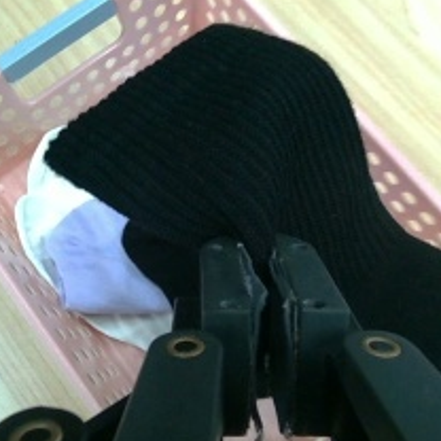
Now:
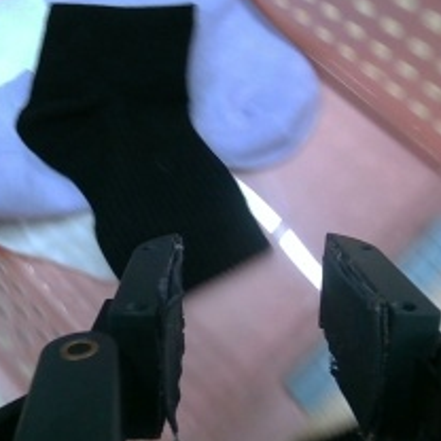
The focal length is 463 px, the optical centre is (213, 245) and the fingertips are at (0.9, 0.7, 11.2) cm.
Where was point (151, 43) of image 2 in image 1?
[215, 200]
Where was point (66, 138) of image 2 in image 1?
[157, 257]
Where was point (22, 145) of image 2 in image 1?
[124, 255]
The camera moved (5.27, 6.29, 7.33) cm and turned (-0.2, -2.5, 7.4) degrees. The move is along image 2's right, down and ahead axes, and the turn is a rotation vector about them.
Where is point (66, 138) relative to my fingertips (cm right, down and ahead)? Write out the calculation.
In image 1: (157, 257)
Lens distortion: small
Without the rotation = (157, 257) rotated by (0.2, 2.5, -7.4) degrees = (179, 261)
Shift in y = 261 - 138 = 123 px
Pixels from centre = 261 - 245 = 16 px
Depth = (focal length * move down - pixels from centre * move ahead) / shift = (463 * 6.29 - 16 * 7.33) / 123 = (2912.27 - 117.28) / 123 = 2794.99 / 123 = 22.7 cm
Right of the camera = (x - centre x) * depth / focal length = (66 - 213) * 22.7 / 463 = -7.2 cm
Down from the camera = (y - centre y) * depth / focal length = (138 - 245) * 22.7 / 463 = -5.2 cm
From the fingertips = (right, down, depth) - fingertips = (-7.2, -5.2, 22.7) - (0.9, 0.7, 11.2) = (-8.1, -5.9, 11.5) cm
Would closing now pinch that exact spot? no
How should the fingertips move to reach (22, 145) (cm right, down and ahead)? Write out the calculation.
In image 1: (124, 255)
Lens distortion: small
Without the rotation = (124, 255) rotated by (0.2, 2.5, -7.4) degrees = (147, 263)
Shift in x = 147 - 22 = 125 px
Pixels from centre = 147 - 213 = -66 px
Depth = (focal length * move right - pixels from centre * move ahead) / shift = (463 * 5.27 - (-66) * 7.33) / 125 = (2440.01 - (-483.78)) / 125 = 2923.79 / 125 = 23.4 cm
Right of the camera = (x - centre x) * depth / focal length = (22 - 213) * 23.4 / 463 = -9.7 cm
Down from the camera = (y - centre y) * depth / focal length = (145 - 245) * 23.4 / 463 = -5.1 cm
From the fingertips = (right, down, depth) - fingertips = (-9.7, -5.1, 23.4) - (0.9, 0.7, 11.2) = (-10.6, -5.8, 12.2) cm
Would closing now pinch that exact spot? no
